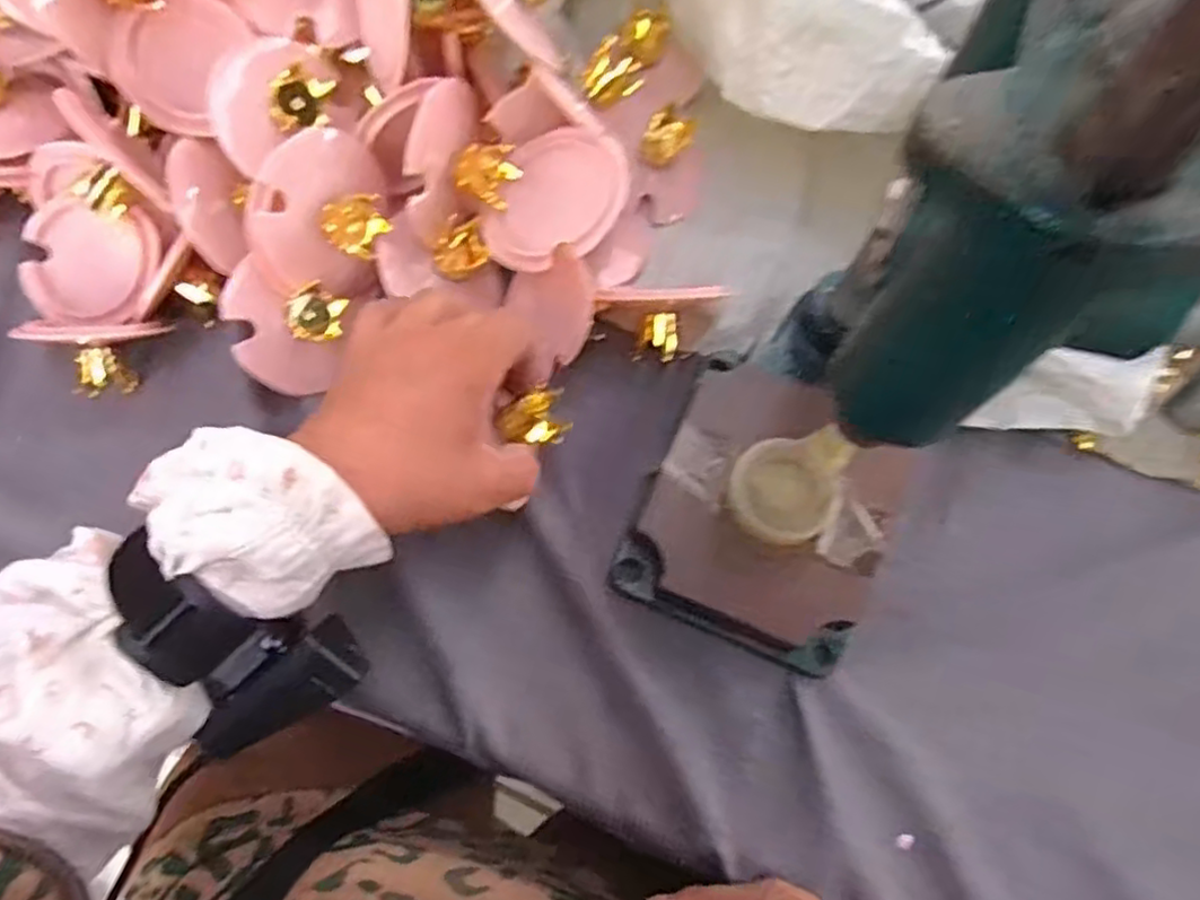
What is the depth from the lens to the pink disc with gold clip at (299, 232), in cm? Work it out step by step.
Edge pixels: (331, 127), (331, 293)
Physical size parallel to the image plane ≈ 8.1 cm
Size in the image = 293 - 127 = 166 px
Focal length ≈ 720 px
Depth = focal length · physical size / size in the image = 720 · 8.1 / 166 = 35.1 cm
